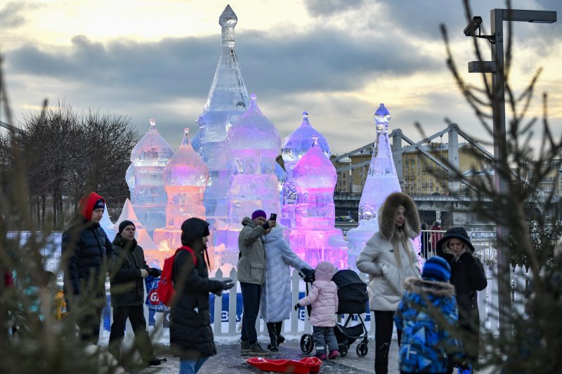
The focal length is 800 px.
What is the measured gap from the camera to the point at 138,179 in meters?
17.2

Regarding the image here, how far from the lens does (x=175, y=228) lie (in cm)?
1502

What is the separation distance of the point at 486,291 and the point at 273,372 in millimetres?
4160

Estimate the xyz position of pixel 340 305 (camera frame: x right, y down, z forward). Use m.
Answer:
(0.66, 1.31, 8.86)

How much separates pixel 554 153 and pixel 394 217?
11.9ft

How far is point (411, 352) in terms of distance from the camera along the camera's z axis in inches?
202

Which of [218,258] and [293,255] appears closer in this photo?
[293,255]

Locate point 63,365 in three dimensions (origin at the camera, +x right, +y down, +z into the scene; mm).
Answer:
(-624, 514, 2297)

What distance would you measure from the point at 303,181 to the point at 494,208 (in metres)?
12.2

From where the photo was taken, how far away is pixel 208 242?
15.2 m

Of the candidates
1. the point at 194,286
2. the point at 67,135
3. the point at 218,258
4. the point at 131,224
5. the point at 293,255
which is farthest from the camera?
the point at 67,135

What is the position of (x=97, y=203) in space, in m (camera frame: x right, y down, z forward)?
(-1.56, 0.14, 6.78)

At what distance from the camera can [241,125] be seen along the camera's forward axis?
14.7m

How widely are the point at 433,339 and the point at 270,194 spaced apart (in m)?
9.76

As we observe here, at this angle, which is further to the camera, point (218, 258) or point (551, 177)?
point (218, 258)

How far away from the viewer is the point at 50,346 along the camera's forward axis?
2.31m

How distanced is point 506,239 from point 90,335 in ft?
12.0

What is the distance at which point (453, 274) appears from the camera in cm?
661

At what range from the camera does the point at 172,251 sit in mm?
14688

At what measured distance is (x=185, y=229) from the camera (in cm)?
636

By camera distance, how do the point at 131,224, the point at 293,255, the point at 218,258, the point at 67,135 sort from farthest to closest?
the point at 67,135 > the point at 218,258 > the point at 293,255 > the point at 131,224

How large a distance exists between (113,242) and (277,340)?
8.17 ft

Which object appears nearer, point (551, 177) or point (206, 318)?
point (551, 177)
